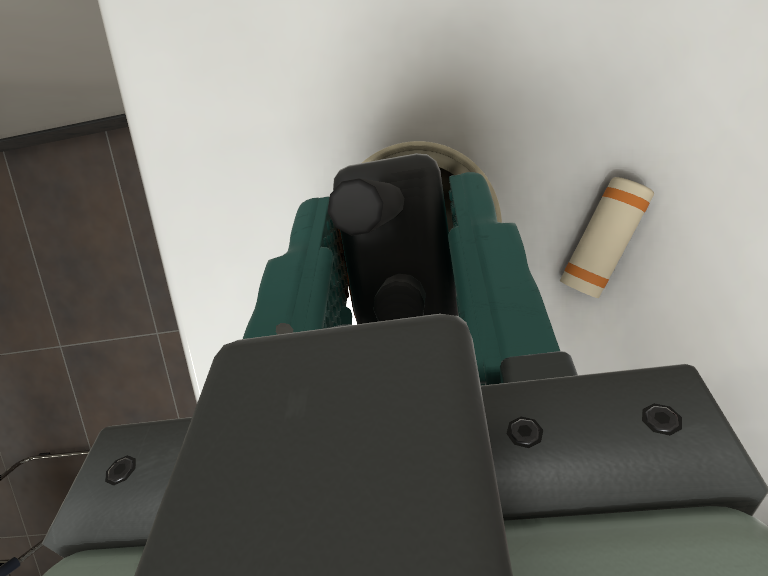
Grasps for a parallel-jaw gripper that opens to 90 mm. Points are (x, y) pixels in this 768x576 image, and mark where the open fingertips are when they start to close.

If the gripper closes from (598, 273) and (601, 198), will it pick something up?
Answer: No

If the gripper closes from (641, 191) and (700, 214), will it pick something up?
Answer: No

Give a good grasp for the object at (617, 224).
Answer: [[565, 222], [634, 251]]

